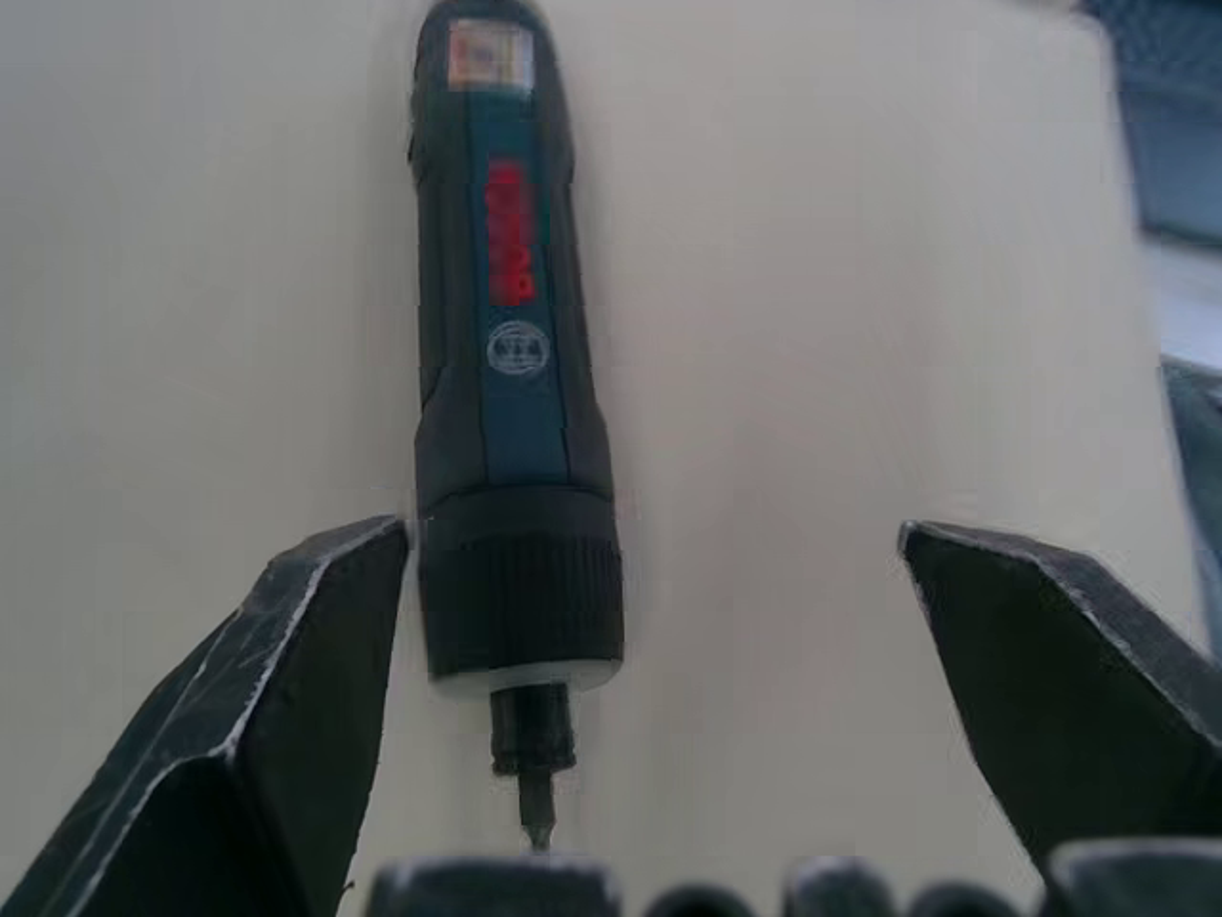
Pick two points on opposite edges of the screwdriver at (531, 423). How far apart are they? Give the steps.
True span ≈ 3.7 cm
Opposite edges: (416, 428), (603, 420)
Span in pixels = √((603 - 416)² + (428 - 420)²) = 187 px
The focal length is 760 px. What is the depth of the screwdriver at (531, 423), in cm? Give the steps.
Depth = focal length · true span / span in pixels = 760 · 3.7 / 187 = 15.0 cm
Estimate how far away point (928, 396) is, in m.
0.201
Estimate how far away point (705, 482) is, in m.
0.172
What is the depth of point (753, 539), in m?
0.165
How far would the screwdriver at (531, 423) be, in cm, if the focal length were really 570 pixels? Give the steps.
Depth = focal length · true span / span in pixels = 570 · 3.7 / 187 = 11.3 cm
